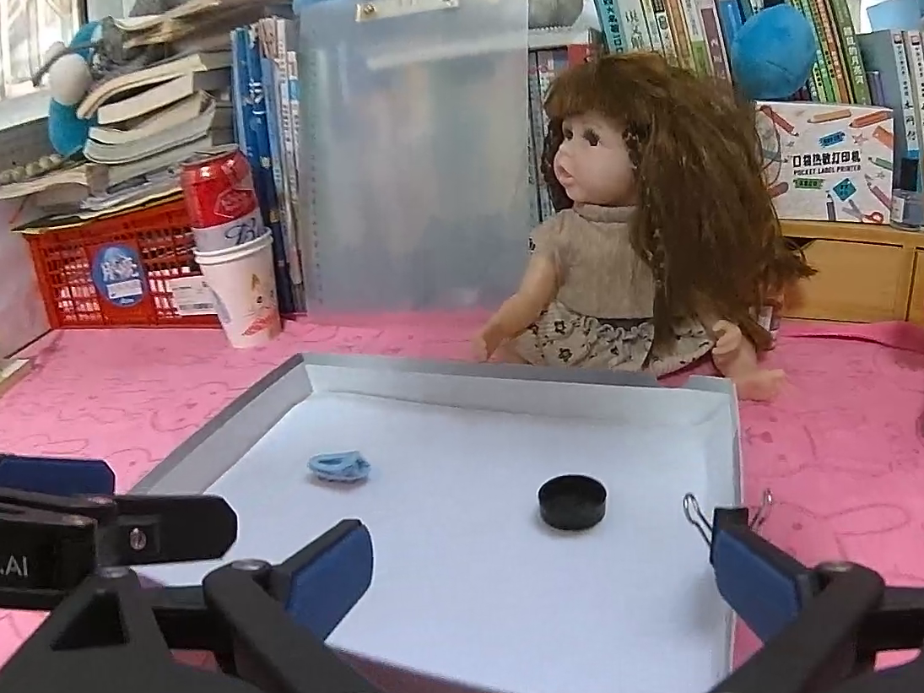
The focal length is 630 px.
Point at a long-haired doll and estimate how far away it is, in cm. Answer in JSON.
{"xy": [657, 262], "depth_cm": 41.0}
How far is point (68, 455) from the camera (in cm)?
37.9
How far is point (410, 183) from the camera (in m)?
0.532
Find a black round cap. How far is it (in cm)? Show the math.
Position in the image: (573, 502)
Endpoints: (539, 503), (605, 503)
Span in pixels = 605 - 539 = 66 px
Actual span ≈ 3.2 cm
Distance = focal length × actual span / span in pixels = 630 × 3.2 / 66 = 30.5 cm
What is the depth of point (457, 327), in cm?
54.1
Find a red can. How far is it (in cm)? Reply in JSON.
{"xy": [217, 181], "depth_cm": 46.3}
